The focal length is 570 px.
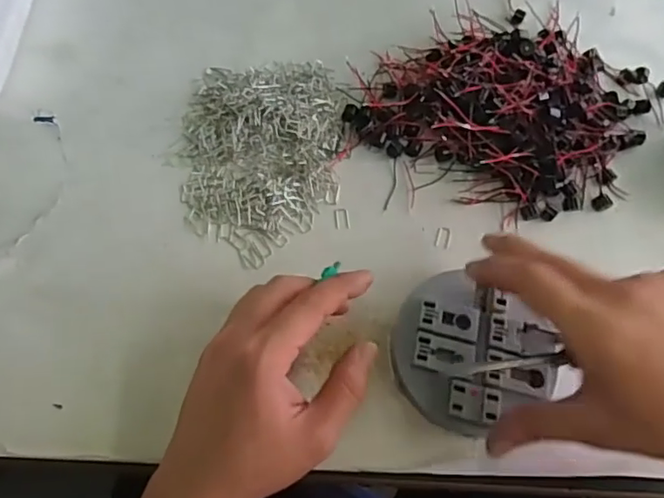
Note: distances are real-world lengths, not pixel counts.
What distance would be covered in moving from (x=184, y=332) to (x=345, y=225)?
0.137 metres

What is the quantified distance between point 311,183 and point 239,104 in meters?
0.083

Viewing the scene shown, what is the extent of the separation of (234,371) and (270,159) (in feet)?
0.611

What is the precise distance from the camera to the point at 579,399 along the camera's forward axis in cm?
31.2

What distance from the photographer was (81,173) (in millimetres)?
410

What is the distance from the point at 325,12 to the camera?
1.612ft

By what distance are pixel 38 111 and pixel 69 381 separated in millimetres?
216

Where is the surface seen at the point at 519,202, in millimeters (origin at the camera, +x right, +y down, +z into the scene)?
(137, -35, 433)

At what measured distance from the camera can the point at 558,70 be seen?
45.5 centimetres

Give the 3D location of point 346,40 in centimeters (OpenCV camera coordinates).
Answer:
(1.2, -18.0, 48.1)

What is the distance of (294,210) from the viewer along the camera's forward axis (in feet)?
1.357

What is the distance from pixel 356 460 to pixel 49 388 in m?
0.198

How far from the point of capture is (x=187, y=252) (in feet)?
1.307

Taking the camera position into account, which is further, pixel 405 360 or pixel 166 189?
pixel 166 189

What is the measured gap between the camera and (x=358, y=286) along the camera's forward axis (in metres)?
0.339

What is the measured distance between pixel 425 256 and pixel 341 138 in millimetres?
111

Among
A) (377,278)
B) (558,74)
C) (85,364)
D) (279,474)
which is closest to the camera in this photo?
(279,474)

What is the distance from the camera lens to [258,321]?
31.3 cm

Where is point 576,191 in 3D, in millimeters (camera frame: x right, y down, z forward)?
(179, -44, 436)

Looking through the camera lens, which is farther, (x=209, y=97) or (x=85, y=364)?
(x=209, y=97)

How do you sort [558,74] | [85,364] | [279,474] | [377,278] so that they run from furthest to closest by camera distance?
[558,74] > [377,278] > [85,364] > [279,474]

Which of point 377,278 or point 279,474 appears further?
point 377,278

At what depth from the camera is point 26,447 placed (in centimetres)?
33.9
